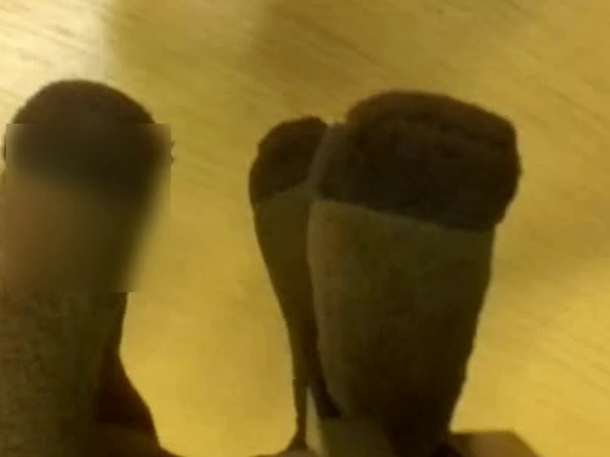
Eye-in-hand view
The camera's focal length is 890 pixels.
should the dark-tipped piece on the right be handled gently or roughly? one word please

gently

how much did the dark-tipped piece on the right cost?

can't tell from the photo

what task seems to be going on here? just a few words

unclear, no obvious task visible

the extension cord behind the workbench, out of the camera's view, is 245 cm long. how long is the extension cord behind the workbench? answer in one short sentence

the extension cord is 245 cm long.

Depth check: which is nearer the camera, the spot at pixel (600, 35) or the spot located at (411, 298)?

The spot located at (411, 298).

